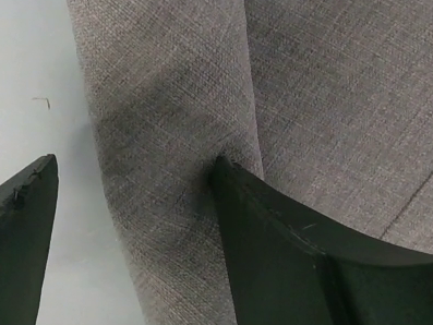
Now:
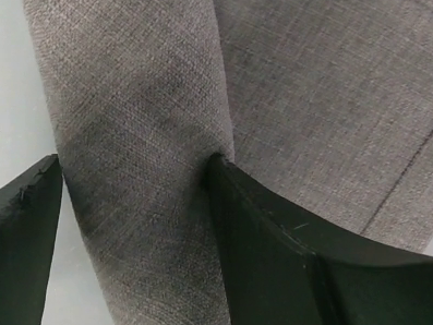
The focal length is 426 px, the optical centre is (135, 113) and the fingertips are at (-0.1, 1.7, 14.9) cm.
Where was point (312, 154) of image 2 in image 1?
[350, 141]
